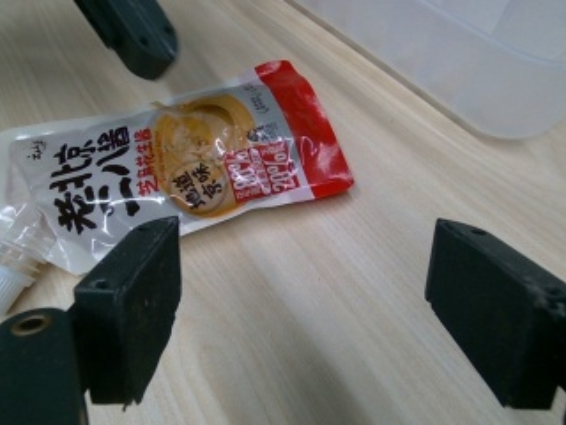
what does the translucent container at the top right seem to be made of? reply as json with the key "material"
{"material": "plastic"}
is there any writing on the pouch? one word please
yes
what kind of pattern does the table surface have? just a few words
light wood grain
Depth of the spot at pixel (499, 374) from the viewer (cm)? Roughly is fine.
The spot at pixel (499, 374) lies at roughly 7 cm from the camera.
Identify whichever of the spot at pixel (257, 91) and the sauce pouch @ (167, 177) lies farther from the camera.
Of the pair the spot at pixel (257, 91) and the sauce pouch @ (167, 177), the one farther out is the spot at pixel (257, 91).
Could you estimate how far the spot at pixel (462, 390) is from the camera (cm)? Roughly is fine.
As far as I can tell, the spot at pixel (462, 390) is 13 cm from the camera.
